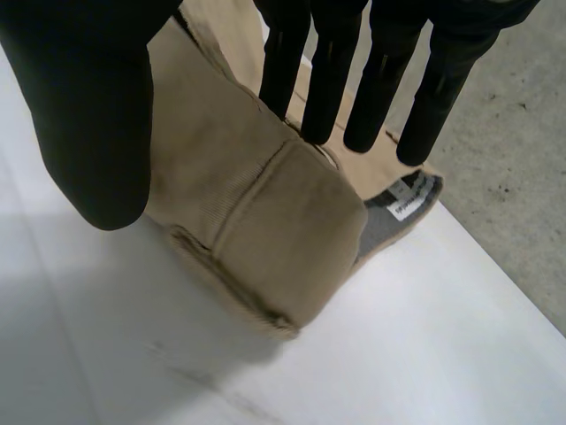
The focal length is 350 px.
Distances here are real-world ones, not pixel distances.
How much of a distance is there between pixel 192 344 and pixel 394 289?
0.15m

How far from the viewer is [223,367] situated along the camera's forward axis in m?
0.12

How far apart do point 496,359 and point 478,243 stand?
0.30 meters

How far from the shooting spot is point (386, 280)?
234 mm

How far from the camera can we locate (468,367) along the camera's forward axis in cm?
22.3

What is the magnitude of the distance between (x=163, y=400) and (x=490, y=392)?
0.21 meters

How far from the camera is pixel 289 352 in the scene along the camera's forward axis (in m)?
0.14

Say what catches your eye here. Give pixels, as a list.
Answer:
- doubled waistband (256,229)

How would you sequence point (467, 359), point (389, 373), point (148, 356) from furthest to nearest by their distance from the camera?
point (467, 359) > point (389, 373) > point (148, 356)

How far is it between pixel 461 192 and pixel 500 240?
0.288ft

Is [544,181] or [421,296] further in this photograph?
[544,181]

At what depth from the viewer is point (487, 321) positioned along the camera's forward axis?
0.30 m

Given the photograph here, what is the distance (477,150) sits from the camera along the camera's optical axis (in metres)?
0.51

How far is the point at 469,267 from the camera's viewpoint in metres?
0.38

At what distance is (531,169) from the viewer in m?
0.47

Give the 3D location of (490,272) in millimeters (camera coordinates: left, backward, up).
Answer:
(-263, -432, -78)

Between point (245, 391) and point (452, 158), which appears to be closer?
point (245, 391)

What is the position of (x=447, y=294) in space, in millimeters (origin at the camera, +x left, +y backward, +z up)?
(-137, -283, -69)
